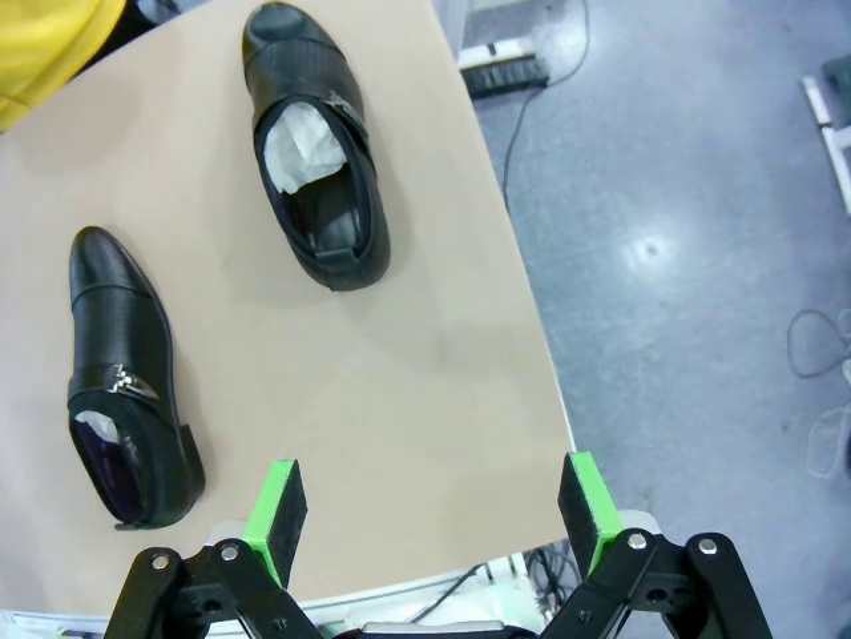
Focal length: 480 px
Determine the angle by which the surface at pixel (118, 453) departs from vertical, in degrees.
71 deg.
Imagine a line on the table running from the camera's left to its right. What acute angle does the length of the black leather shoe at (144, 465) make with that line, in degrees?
71 deg.
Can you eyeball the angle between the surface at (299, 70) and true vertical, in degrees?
50 deg.
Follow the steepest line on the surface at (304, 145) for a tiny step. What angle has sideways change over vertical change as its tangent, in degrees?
45 deg.
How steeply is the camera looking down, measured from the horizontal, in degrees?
87 deg.
